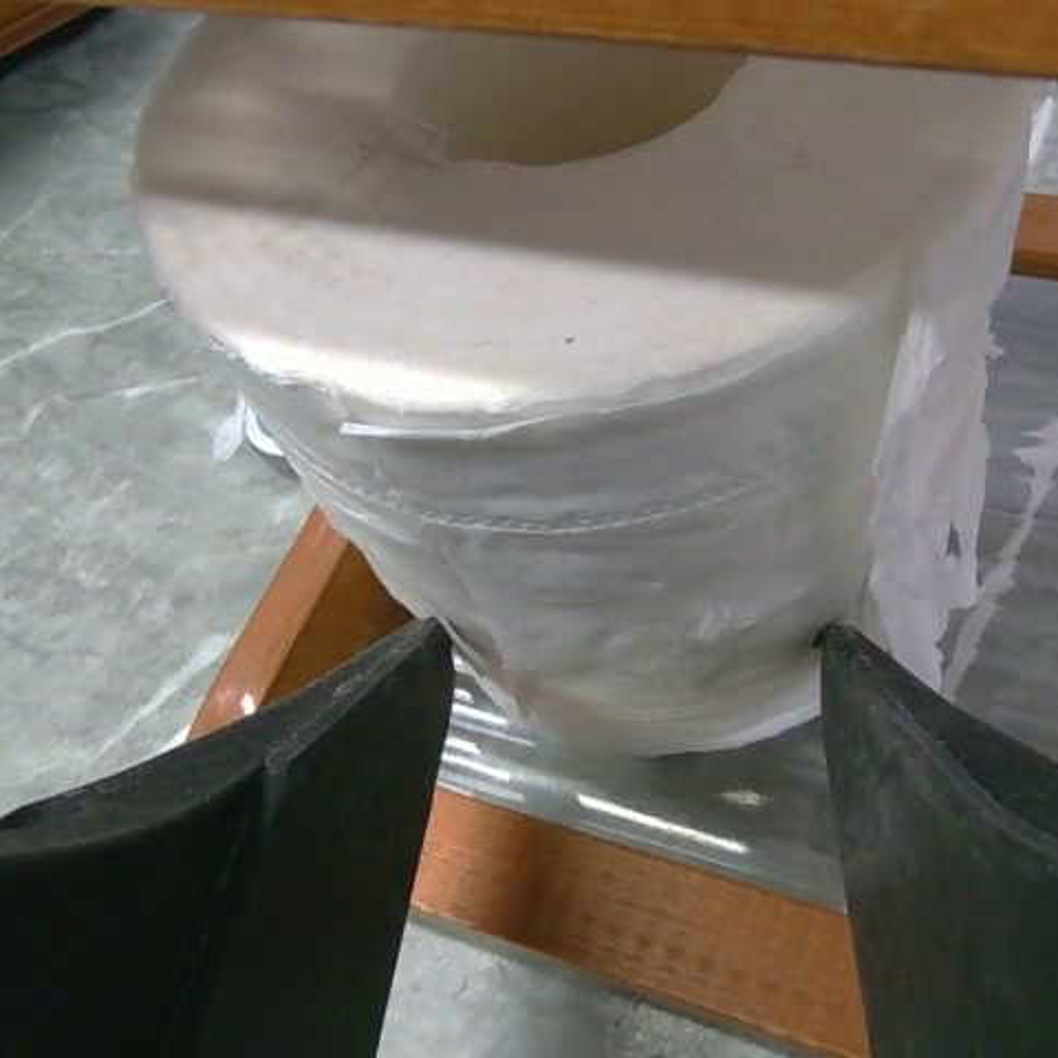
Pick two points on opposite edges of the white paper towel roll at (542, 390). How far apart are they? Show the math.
True size ~ 8.8 cm
Edges: (238, 364), (980, 429)
Apparent size = sqrt((980 - 238)**2 + (429 - 364)**2) = 745 px
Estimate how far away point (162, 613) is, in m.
0.22
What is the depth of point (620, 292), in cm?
8.6
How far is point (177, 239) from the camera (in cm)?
9.7
